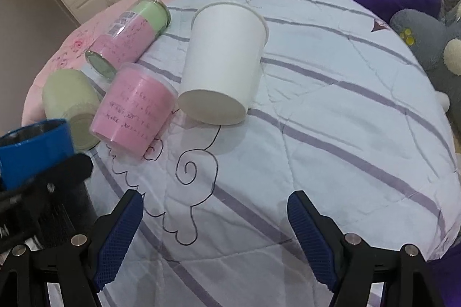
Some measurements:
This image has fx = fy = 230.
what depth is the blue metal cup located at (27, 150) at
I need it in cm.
Depth: 9.9 cm.
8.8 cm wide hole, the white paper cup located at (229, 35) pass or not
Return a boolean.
True
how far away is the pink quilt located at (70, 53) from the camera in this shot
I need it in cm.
I'd say 98.7 cm.
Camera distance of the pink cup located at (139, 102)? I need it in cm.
Its depth is about 17.5 cm.
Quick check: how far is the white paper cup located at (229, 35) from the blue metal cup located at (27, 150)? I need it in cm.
Around 15.7 cm, point to point.
